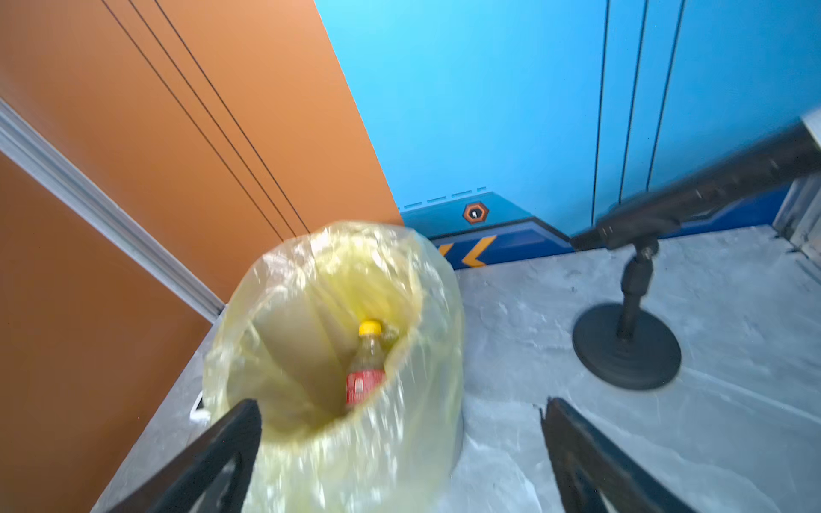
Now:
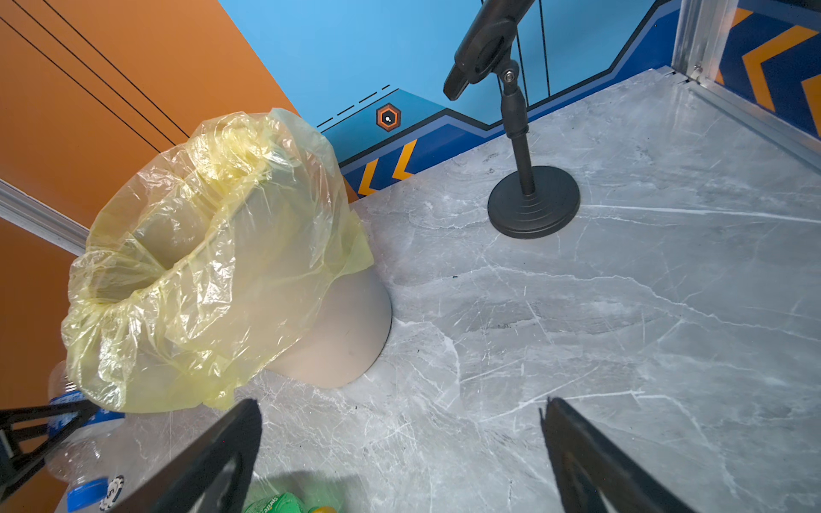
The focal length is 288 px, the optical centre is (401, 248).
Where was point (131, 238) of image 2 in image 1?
[250, 325]
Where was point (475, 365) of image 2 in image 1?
out of view
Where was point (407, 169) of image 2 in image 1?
[479, 258]
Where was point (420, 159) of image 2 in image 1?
[494, 252]
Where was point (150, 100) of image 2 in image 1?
[259, 157]
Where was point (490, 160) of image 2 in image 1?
[572, 277]
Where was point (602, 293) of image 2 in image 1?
[714, 488]
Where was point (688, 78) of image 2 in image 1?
[793, 247]
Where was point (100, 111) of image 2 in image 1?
[211, 157]
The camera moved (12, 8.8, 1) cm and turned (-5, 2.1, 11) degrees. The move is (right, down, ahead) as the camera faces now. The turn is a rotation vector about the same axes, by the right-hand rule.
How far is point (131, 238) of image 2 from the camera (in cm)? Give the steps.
Same point in image 1: (250, 325)
Lens distortion: small
Corrected for the turn = (250, 325) rotated by (5, -2.1, -11) degrees = (255, 328)
Parallax in x = 255 - 131 = 124 px
Pixels from centre = 255 - 401 = -146 px
Depth = (focal length * move right - pixels from centre * move ahead) / parallax = (288 * 12 - (-146) * 1) / 124 = (3456 - (-146)) / 124 = 3602 / 124 = 29.0 cm
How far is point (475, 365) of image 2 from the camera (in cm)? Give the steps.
Same point in image 1: out of view, so can't triangulate
Depth: about 31.1 cm
